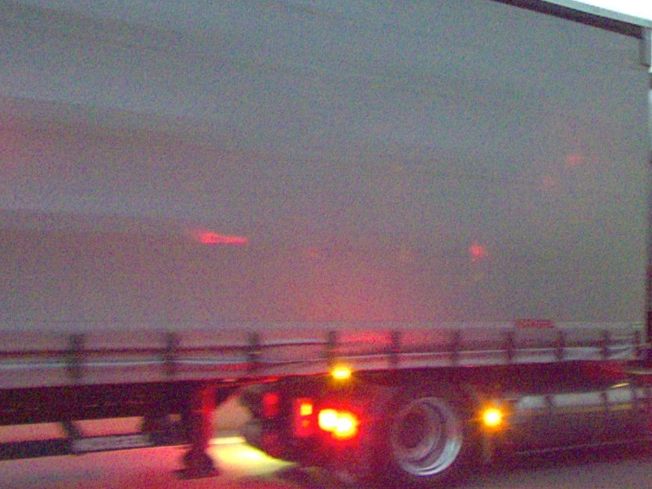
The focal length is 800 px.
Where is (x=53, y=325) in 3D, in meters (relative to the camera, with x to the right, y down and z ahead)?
(-1.63, 0.48, 5.16)

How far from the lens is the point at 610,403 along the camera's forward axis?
291 centimetres

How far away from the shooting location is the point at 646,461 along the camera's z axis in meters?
2.59

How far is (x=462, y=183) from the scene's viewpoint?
6367 mm

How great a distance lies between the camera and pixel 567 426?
295cm

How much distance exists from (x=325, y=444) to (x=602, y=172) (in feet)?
11.3

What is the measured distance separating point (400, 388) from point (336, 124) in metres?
1.99

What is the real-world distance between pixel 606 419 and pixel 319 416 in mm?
3343

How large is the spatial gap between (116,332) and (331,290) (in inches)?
58.1

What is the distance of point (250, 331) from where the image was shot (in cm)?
552

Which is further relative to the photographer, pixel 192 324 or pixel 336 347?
pixel 336 347

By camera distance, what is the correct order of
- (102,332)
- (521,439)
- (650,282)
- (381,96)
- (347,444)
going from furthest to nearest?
(650,282) → (381,96) → (347,444) → (102,332) → (521,439)

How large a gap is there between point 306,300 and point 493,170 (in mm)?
1895

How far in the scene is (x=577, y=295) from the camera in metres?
6.78

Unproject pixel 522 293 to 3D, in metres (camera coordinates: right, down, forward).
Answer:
(1.88, 0.44, 7.51)

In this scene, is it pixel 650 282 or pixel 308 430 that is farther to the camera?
pixel 650 282

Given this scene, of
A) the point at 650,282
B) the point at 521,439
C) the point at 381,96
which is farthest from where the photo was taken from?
the point at 650,282

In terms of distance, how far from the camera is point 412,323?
19.9 ft

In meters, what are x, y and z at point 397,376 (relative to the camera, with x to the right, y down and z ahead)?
(0.54, 0.95, 5.97)

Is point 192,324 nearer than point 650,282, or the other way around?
point 192,324

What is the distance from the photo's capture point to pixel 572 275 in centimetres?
677

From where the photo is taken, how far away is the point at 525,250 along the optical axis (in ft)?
23.9

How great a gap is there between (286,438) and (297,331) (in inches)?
29.9
